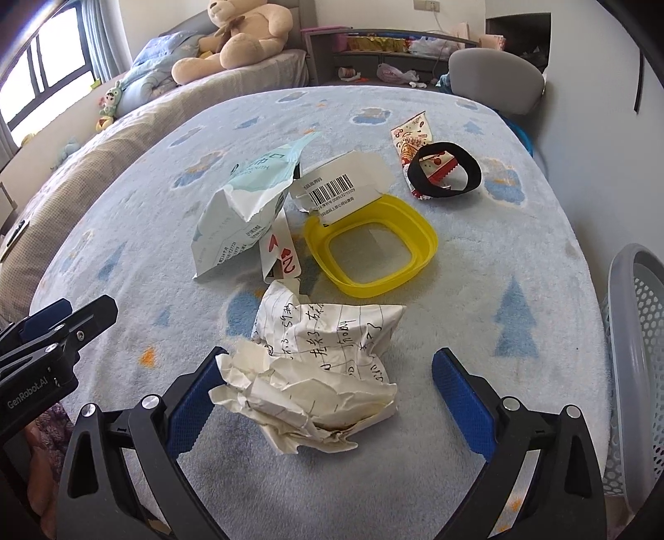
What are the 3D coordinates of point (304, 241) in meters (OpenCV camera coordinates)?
(-0.019, -0.025, 0.170)

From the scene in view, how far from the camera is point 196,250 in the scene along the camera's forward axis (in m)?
0.15

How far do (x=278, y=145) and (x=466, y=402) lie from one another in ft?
1.00

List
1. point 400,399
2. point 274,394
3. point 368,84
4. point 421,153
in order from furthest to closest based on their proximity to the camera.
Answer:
1. point 368,84
2. point 421,153
3. point 400,399
4. point 274,394

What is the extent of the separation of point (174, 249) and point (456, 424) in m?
0.23

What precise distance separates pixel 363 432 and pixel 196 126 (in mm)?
573

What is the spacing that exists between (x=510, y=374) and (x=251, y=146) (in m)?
0.34

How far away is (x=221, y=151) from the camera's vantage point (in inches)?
11.34

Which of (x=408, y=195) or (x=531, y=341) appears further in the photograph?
(x=408, y=195)

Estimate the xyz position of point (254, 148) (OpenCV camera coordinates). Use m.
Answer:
(-0.097, -0.161, 0.276)

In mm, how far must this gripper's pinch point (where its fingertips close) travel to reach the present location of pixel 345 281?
37

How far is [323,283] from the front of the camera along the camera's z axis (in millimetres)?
149

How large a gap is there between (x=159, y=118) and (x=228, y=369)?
78.4 cm

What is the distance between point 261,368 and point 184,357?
7.5 centimetres

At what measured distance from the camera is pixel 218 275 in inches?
6.31

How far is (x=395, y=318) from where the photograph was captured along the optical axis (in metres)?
0.09

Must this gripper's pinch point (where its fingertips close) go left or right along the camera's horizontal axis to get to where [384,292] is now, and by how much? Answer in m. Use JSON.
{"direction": "right", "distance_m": 0.028}

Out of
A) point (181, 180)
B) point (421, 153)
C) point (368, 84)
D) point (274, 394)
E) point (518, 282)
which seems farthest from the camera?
point (368, 84)

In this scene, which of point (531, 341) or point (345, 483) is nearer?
point (345, 483)

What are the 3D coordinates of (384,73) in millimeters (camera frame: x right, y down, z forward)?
(258, -1025, 953)

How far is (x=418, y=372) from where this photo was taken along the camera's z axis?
113mm

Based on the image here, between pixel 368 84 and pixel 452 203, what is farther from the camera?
pixel 368 84

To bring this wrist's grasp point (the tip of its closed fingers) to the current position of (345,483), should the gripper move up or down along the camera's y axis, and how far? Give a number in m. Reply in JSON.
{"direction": "down", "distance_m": 0.053}

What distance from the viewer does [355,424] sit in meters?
0.09

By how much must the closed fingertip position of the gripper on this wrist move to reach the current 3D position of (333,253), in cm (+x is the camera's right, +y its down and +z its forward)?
(-0.1, -5.2, 3.1)

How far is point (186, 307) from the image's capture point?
147 millimetres

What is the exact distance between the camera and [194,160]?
289 mm
